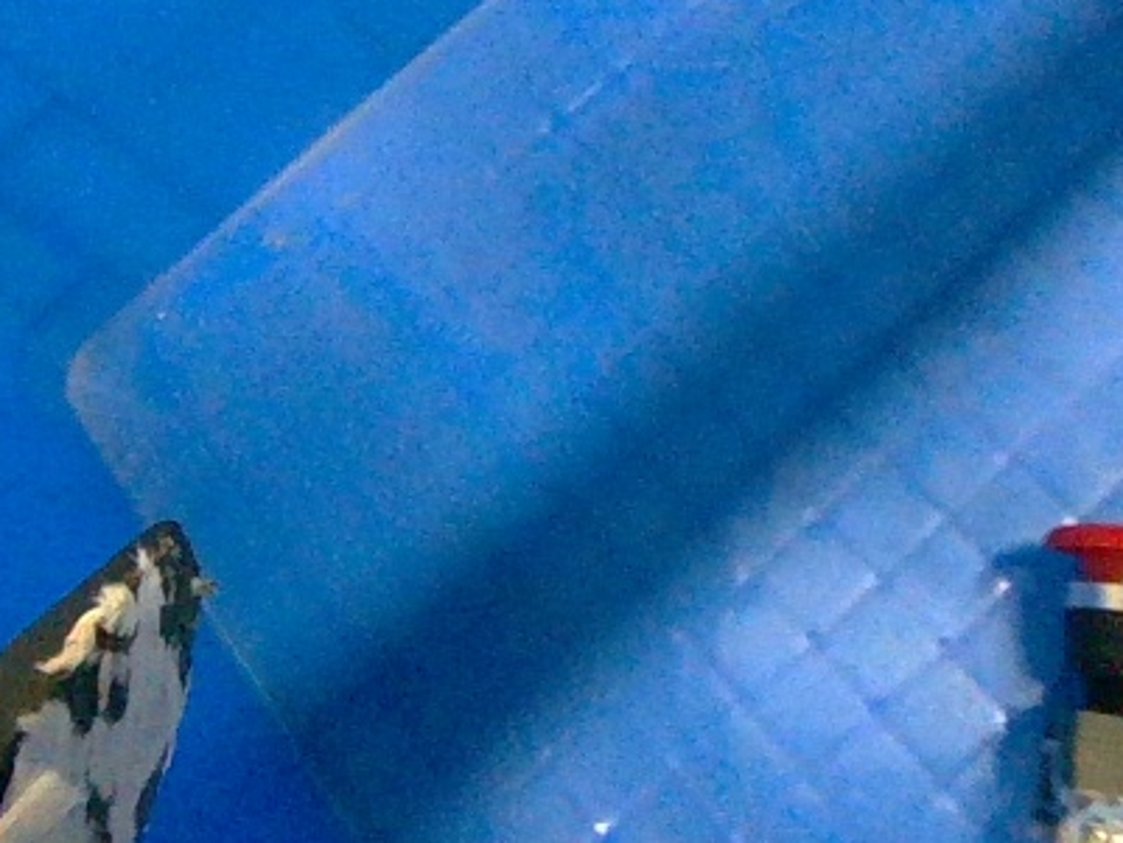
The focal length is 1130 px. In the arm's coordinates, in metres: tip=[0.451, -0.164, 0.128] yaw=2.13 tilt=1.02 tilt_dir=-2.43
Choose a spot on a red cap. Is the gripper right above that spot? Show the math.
Red cap: pixel (1099, 547)
Where the gripper would land: (827, 741)
Gap right in the image: about 0.063 m
Gap up in the image: about 0.035 m
Image right, in the arm's axes = (cos(yaw), sin(yaw)) = (cos(2.13), sin(2.13)) = (-0.531, 0.848)
Image up, in the arm's axes = (-sin(yaw), cos(yaw)) = (-0.848, -0.531)
Move = gap right * image right + gap up * image up = 0.063 * (-0.531, 0.848) + 0.035 * (-0.848, -0.531) = (-0.063, 0.035) m
New position = tip + move = (0.451, -0.164) + (-0.063, 0.035) = (0.388, -0.129) m
Distance to move = sqrt((-0.063)^2 + 0.035^2) = 0.072 m
Lined up (within 0.02 m)? 0.072 >= 0.02, so no
